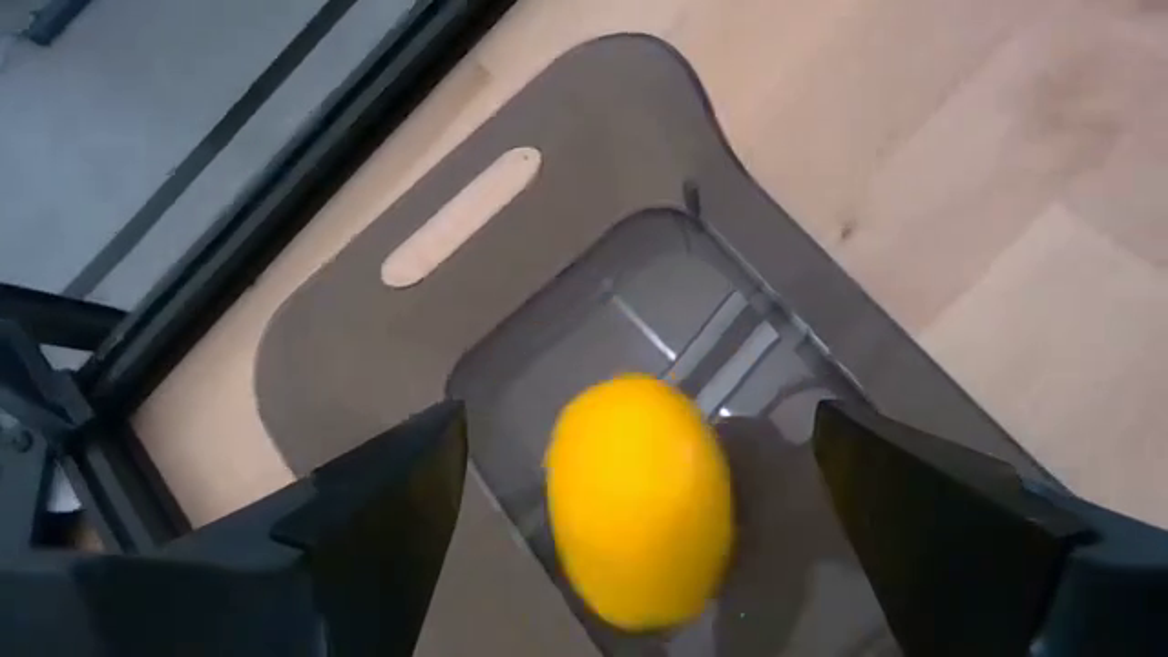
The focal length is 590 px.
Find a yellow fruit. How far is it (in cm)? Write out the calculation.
Pixel: (639, 473)
Edges: (549, 513), (730, 490)
Size in the image = sqrt((730 - 549)^2 + (513 - 490)^2) = 182 px
True size: about 4.6 cm
Distance = focal length * true size / size in the image = 590 * 4.6 / 182 = 14.9 cm
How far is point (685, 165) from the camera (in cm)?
18.4
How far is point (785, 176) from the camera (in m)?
0.207
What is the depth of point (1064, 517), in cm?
6.4
